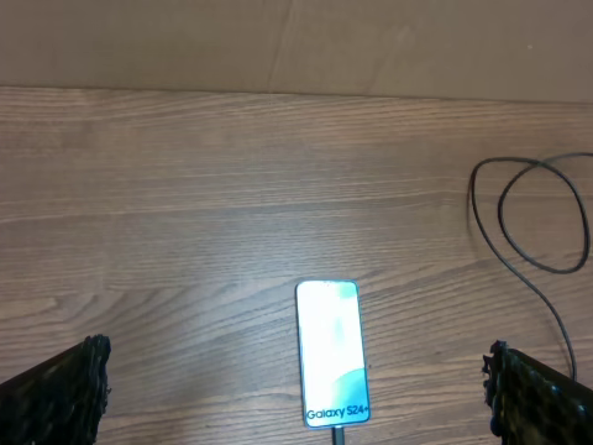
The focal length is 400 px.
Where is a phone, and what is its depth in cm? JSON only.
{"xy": [329, 310], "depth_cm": 47.1}
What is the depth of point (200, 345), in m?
0.435
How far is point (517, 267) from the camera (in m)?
0.560
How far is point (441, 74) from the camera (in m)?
0.571
